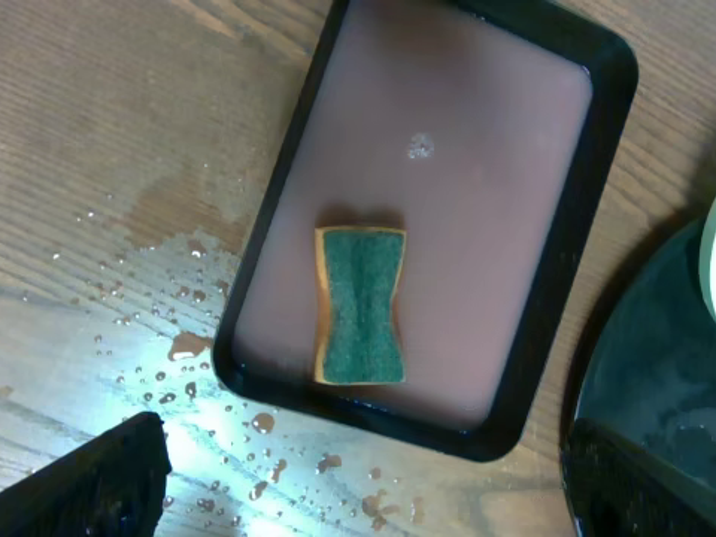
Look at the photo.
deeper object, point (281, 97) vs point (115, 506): point (281, 97)
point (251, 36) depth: 11.4 inches
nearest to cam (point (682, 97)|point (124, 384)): point (124, 384)
